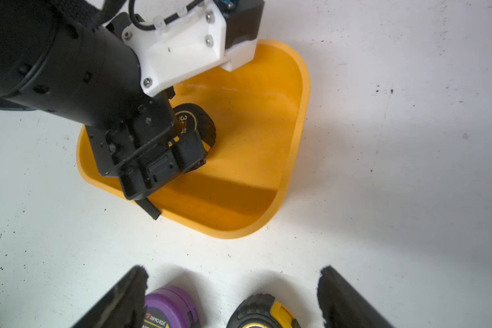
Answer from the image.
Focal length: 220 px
whats the distance to the black-and-yellow tape measure at x=263, y=325 from the gripper fingers
In cm, please. Digits only.
Answer:
10.0
Does the TCP fall short of the black strap at x=67, y=1 after 7 centimeters along its heading? Yes or no?
Answer:
no
the move, not forward, that aims the claw at the black strap at x=67, y=1? In cm, please. Digits only. Use signs: + is right and up.
Answer:
[-7.2, 10.2]
